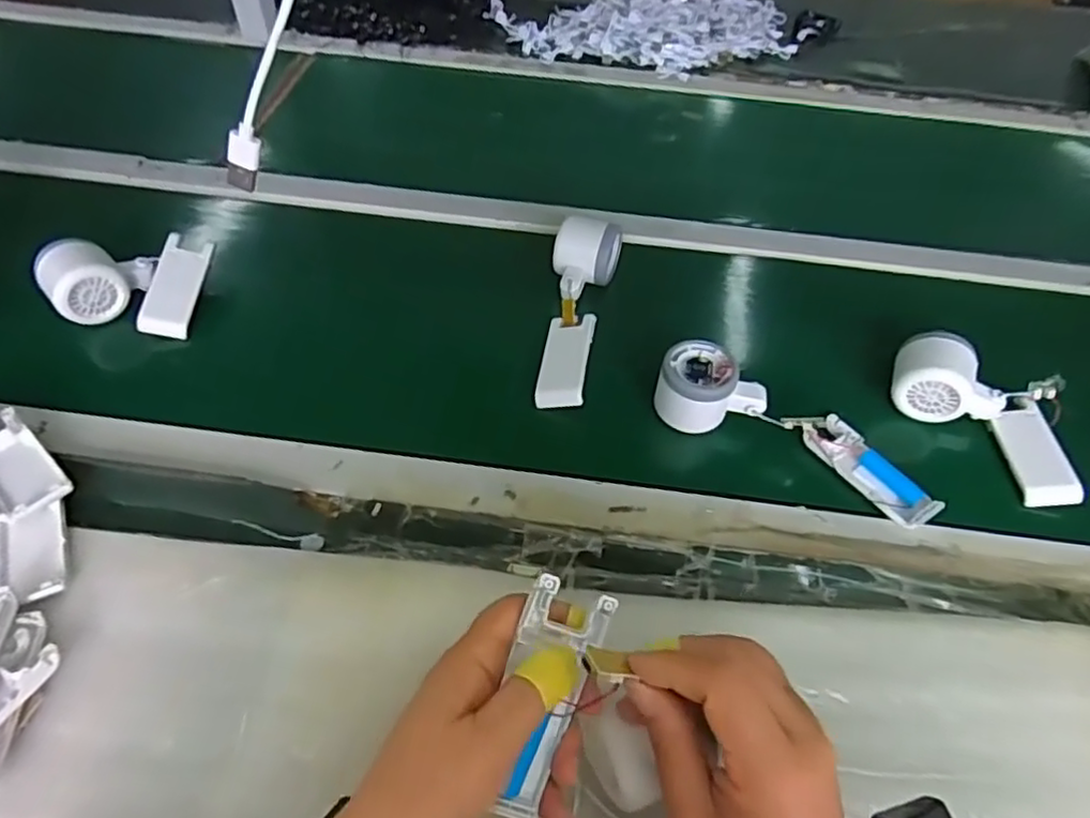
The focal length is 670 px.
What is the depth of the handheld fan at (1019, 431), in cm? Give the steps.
Edge pixels: (896, 353), (1084, 495)
Physical size ≈ 19.1 cm
Size in the image = √((1084 − 896)² + (495 − 353)²) = 236 px
Distance = focal length × physical size / size in the image = 670 × 19.1 / 236 = 54.2 cm
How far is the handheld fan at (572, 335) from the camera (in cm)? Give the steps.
Edge pixels: (594, 218), (546, 409)
Physical size ≈ 17.3 cm
Size in the image = √((594 − 546)² + (409 − 218)²) = 197 px
Distance = focal length × physical size / size in the image = 670 × 17.3 / 197 = 58.8 cm
